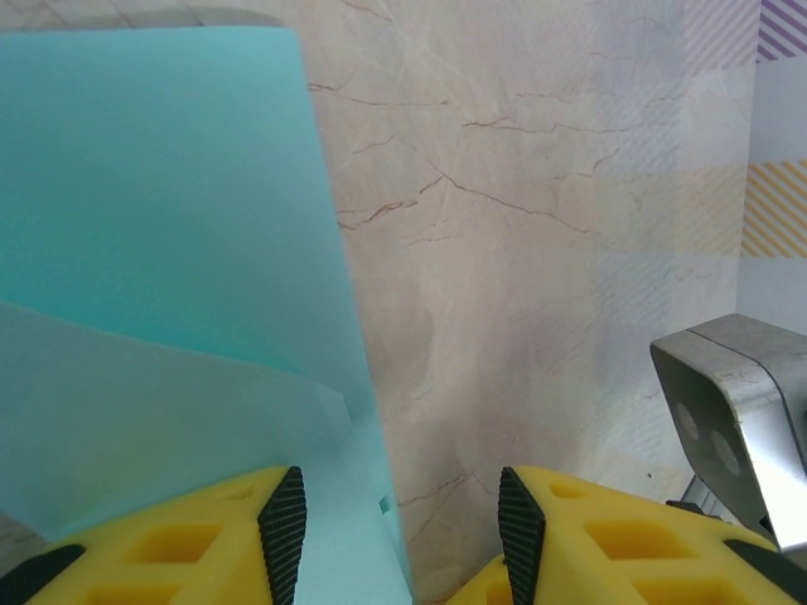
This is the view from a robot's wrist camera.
Robot, how far are your fingertips from the paper @ (165, 240)? Use m. Tell me briefly.
Answer: The paper @ (165, 240) lies roughly 0.060 metres from the fingertips.
